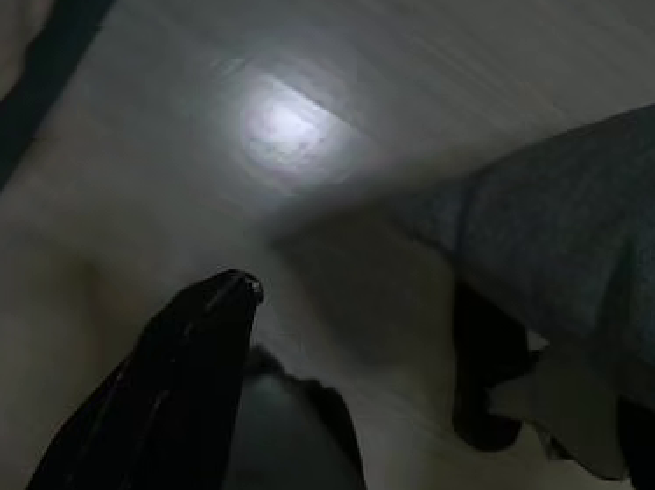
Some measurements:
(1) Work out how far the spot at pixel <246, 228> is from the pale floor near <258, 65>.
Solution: ~6 inches
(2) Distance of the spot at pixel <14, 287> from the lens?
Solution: ~24 inches
